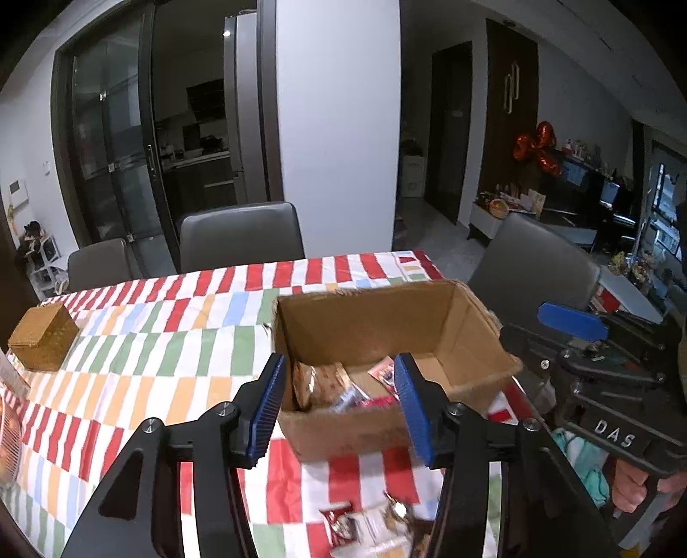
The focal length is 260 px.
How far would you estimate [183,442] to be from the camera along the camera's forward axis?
0.214ft

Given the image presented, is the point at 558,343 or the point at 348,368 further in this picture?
the point at 348,368

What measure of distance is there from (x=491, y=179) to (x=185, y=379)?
2.644 meters

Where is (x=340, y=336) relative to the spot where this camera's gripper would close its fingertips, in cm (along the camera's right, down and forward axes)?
(0.0, 2.2, 20.5)

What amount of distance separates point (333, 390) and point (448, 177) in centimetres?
302.9

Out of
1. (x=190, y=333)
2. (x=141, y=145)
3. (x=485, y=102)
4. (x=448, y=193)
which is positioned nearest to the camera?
(x=190, y=333)

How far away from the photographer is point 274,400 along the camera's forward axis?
10.1 centimetres

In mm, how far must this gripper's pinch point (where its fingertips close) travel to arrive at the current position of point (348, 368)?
260

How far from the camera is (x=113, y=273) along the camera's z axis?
59.8cm

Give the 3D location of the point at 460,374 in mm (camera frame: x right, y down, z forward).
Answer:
(165, 112, 322)

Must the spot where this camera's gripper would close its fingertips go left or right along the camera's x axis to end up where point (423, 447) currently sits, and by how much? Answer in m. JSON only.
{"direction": "right", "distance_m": 0.028}

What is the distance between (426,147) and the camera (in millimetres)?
2954

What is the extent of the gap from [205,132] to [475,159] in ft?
10.558

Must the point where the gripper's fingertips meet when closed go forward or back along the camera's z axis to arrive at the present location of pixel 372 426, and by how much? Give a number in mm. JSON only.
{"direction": "forward", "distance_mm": 75}

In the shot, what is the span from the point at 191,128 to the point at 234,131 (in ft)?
7.614

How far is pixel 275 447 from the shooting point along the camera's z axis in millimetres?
284

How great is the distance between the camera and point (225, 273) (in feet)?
1.982

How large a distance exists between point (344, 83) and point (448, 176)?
7.058ft

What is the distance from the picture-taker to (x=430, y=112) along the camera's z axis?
8.550ft

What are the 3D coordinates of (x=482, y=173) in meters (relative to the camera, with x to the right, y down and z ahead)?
(1.301, -1.091, 1.990)

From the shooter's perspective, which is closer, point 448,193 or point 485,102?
point 485,102

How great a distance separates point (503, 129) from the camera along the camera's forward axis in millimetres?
1694

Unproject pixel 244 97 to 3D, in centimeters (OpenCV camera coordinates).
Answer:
(-50.0, -102.1, 103.8)

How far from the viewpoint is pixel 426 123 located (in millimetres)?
2790

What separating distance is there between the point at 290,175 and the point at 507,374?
49.54 inches

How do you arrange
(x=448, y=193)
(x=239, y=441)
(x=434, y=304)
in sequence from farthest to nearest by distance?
(x=448, y=193)
(x=434, y=304)
(x=239, y=441)

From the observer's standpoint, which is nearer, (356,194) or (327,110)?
(327,110)
